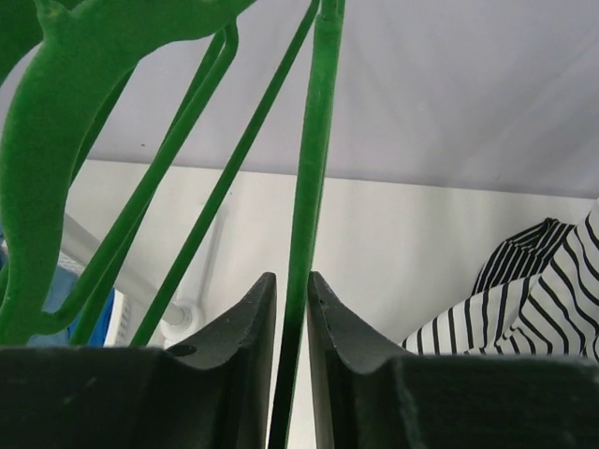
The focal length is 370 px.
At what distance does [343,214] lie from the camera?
1.981ft

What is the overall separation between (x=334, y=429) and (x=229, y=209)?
1.856ft

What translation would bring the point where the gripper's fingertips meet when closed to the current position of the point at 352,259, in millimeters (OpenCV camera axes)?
(86, 29, 421)

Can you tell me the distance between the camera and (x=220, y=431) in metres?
0.06

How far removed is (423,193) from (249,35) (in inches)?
14.71

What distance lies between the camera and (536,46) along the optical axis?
0.39 meters

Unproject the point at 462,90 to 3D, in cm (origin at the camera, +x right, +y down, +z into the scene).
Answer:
(20.3, -17.1, 45.2)

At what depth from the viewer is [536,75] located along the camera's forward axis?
42.2 cm

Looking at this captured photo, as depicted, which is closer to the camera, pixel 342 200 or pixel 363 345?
pixel 363 345

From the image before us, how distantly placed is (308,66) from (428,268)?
34.1cm

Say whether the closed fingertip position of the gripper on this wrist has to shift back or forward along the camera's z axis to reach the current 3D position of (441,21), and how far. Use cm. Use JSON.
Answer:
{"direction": "forward", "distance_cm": 22.9}

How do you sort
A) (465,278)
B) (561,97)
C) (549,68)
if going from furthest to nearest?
(465,278)
(561,97)
(549,68)

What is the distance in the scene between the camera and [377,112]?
502 millimetres

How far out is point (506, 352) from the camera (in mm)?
423

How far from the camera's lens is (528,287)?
0.38 meters

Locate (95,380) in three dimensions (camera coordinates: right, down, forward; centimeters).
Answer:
(-1.8, 1.3, 3.2)

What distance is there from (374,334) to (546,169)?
24.51 inches

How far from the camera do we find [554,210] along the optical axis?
0.61 m

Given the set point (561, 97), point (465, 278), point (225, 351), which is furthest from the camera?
point (465, 278)

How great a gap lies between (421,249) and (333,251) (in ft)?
0.46

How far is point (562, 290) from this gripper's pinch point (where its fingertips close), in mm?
341

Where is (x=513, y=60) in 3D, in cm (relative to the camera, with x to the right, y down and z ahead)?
(24.1, -18.9, 40.8)

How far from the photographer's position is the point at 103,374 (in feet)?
0.11

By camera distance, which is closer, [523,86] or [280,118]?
[523,86]

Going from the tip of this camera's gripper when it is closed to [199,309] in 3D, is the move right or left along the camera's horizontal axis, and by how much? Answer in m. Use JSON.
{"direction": "left", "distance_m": 0.139}

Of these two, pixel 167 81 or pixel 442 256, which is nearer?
pixel 167 81

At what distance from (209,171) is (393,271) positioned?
35.4 cm
